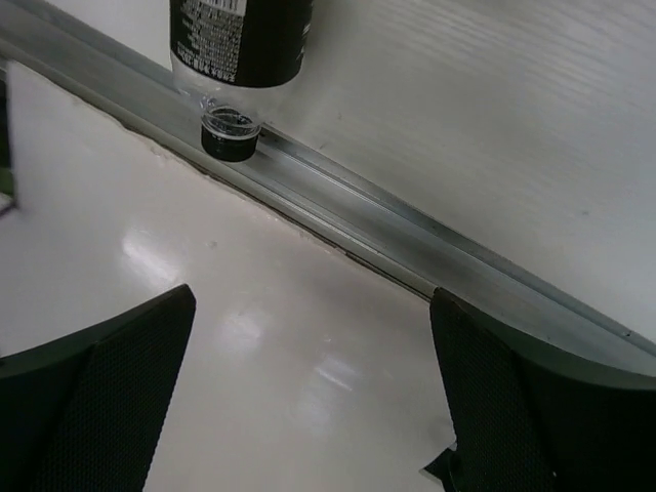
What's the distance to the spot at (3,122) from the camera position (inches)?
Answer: I'd estimate 12.2 inches.
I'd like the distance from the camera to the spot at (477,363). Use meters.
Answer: Approximately 0.105 meters.
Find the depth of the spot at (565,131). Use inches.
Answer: Approximately 7.2 inches.
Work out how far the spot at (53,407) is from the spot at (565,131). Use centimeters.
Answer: It comes to 21.0 centimeters.
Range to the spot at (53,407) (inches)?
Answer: Around 2.9 inches.
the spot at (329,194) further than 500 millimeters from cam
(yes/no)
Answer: no
